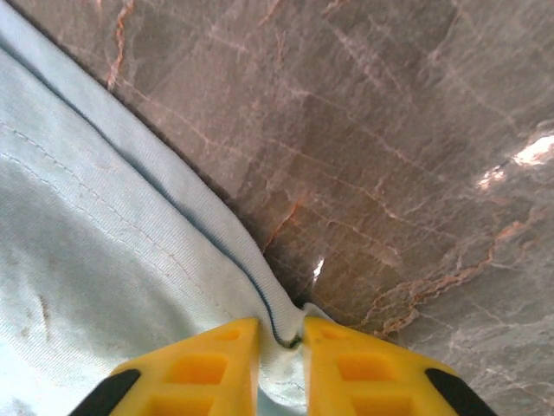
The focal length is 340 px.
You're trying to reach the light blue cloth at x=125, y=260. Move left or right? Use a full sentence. Relative to my fingers, the light blue cloth is on my left.
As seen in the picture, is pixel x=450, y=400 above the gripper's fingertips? No.
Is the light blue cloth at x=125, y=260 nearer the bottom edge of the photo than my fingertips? No.
